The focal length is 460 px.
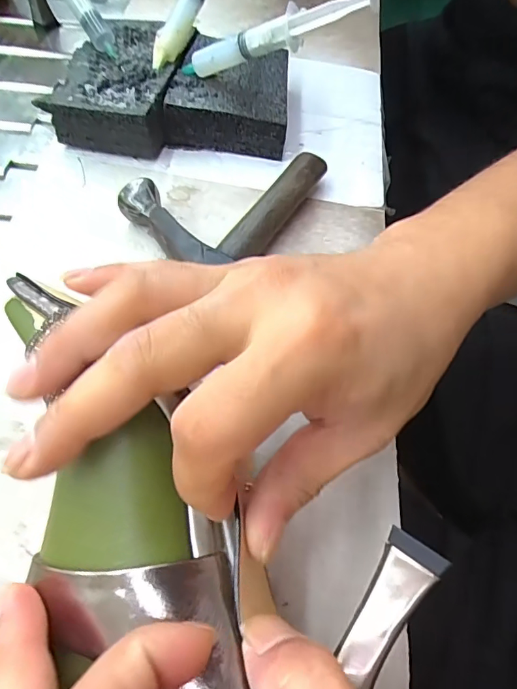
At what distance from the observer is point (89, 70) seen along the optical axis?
13.38 inches

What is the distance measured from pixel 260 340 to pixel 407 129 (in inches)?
28.28

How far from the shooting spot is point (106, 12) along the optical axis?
58.2 cm

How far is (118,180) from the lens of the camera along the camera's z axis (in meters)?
0.33

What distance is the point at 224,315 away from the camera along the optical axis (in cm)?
14.7

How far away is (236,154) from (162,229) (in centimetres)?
10.4

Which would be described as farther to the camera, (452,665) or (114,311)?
(452,665)

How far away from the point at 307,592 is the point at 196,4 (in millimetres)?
387

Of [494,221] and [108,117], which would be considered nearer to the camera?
[494,221]

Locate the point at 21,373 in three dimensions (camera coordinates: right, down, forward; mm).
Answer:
(-77, 9, 151)

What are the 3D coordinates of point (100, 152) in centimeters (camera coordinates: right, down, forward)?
(-11.6, -14.1, 33.9)

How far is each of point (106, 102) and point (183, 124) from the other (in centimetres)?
5.6

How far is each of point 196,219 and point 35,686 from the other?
25.7 cm

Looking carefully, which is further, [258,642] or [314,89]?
[314,89]

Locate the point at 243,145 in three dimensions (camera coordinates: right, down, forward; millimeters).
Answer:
(-11, -145, 336)

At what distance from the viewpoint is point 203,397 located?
0.13m

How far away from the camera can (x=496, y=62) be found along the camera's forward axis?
24.60 inches

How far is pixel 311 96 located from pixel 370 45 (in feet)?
0.22

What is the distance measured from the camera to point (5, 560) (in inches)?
8.12

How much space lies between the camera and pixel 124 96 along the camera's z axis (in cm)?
33.1

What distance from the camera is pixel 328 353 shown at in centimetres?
13.6

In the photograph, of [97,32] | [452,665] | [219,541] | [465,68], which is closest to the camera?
[219,541]

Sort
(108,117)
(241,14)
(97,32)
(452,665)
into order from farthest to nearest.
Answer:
(241,14)
(97,32)
(108,117)
(452,665)
